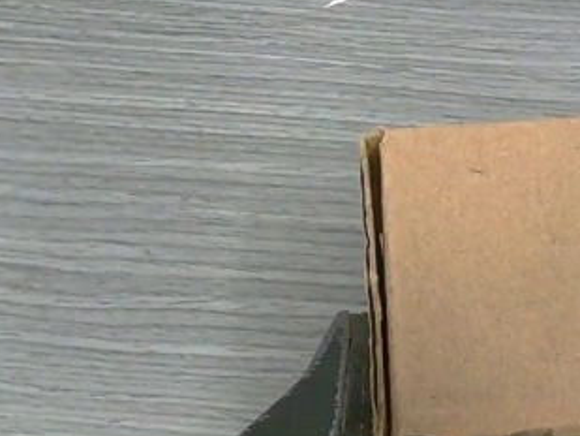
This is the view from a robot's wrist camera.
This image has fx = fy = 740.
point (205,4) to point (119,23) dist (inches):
1.0
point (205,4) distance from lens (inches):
8.9
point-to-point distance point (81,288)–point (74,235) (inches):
0.6
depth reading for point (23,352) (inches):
7.8
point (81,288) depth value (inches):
7.9
